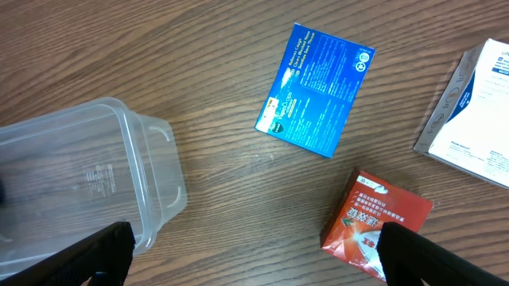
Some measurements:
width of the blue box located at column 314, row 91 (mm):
78
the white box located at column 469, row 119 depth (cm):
22.1
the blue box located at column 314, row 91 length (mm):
111
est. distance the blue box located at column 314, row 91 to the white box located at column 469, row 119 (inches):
5.3
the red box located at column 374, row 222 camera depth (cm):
24.1
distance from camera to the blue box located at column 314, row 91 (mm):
251
